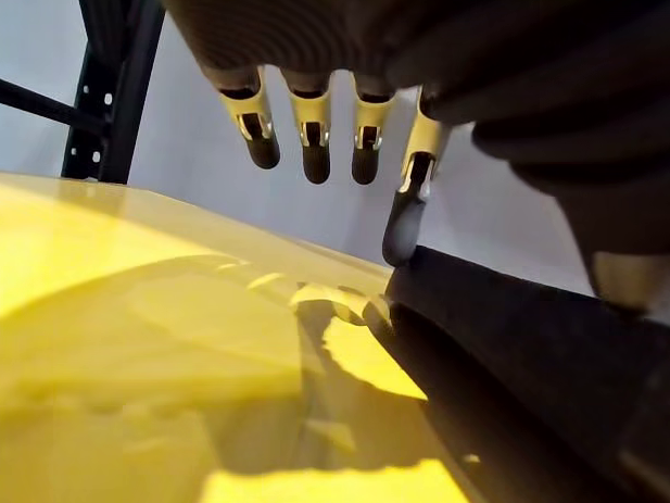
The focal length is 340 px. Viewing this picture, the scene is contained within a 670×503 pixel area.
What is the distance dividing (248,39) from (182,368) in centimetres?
7.2

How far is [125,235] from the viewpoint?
5.95 inches

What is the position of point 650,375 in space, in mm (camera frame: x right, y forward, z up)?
(64, 66, -25)

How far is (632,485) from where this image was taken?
0.202 ft

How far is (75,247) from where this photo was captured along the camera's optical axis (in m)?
0.11

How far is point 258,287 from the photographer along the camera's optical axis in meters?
0.15

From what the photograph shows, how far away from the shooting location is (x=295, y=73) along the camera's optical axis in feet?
0.28

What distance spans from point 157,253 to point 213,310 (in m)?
0.05

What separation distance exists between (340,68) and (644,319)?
0.09 meters

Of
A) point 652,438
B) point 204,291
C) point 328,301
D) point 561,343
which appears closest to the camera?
point 652,438

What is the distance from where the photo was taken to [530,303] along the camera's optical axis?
0.329 feet

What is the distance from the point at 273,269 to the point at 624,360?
5.94 inches

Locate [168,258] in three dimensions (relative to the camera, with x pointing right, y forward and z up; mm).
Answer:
(-72, 147, -3)

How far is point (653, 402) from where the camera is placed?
63 millimetres

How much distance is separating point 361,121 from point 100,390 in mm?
140

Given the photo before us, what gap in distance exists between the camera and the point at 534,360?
3.53 inches

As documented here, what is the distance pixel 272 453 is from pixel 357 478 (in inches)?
1.09

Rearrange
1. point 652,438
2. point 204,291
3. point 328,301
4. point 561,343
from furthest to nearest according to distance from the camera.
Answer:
point 328,301, point 204,291, point 561,343, point 652,438

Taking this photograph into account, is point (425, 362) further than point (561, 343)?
Yes

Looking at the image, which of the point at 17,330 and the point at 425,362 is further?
the point at 425,362

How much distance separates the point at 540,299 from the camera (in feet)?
0.33

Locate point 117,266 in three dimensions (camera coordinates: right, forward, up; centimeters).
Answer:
(-7.3, 11.6, -0.5)

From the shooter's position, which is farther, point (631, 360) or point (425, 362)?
point (425, 362)
